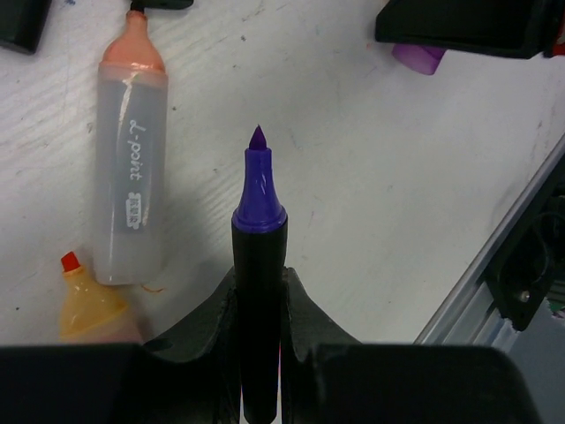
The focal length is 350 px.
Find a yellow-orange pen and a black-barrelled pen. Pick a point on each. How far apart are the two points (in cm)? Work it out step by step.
Yellow-orange pen: at (88, 307), depth ≈ 12.0 cm
Black-barrelled pen: at (259, 292), depth ≈ 10.9 cm
Gap in the image plane ≈ 6.2 cm
Depth gap = 12.0 − 10.9 = 1.1 cm
Total distance = √(gap in the image plane² + depth gap²) = √(6.2² + 1.1²) = 6.3 cm
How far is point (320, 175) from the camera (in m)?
0.180
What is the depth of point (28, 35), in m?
0.109
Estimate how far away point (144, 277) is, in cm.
13.0
